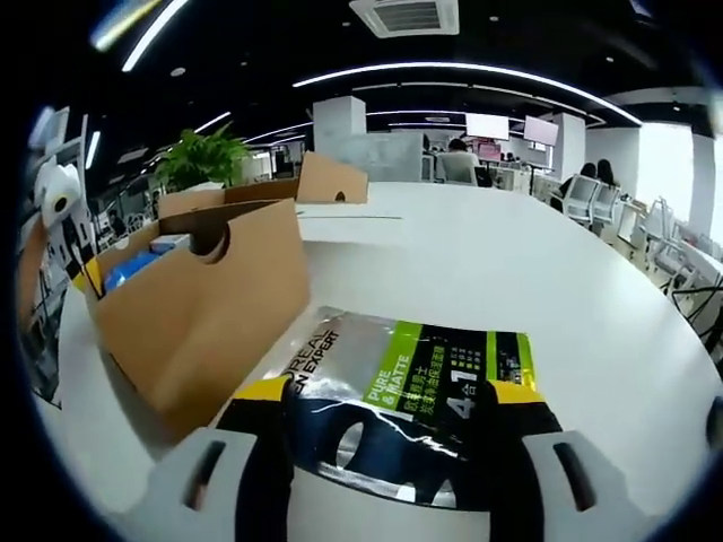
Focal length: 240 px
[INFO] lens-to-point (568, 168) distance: 3624 mm
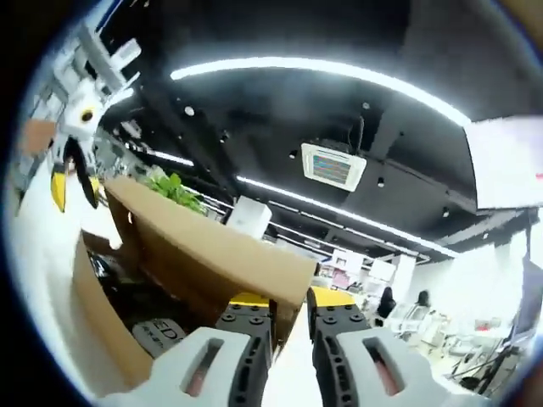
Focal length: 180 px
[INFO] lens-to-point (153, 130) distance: 3573 mm
